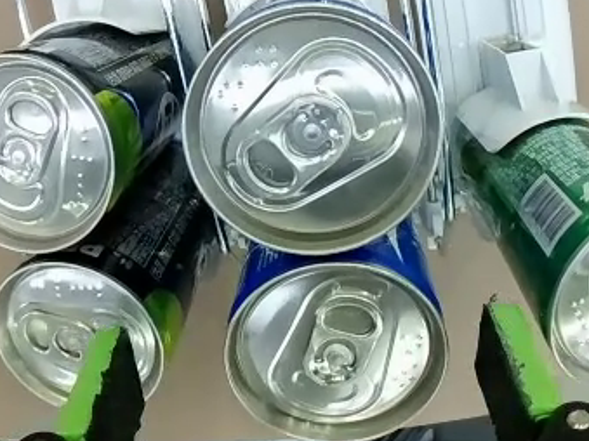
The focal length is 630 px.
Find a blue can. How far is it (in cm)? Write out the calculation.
Pixel: (337, 342)
Edges: (226, 355), (442, 321)
Span in pixels = √((442 − 226)² + (355 − 321)²) = 219 px
Actual span ≈ 5.0 cm
Depth = focal length × actual span / span in pixels = 630 × 5.0 / 219 = 14.4 cm
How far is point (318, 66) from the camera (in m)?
0.120
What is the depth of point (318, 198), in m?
0.125
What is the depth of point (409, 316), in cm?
13.3
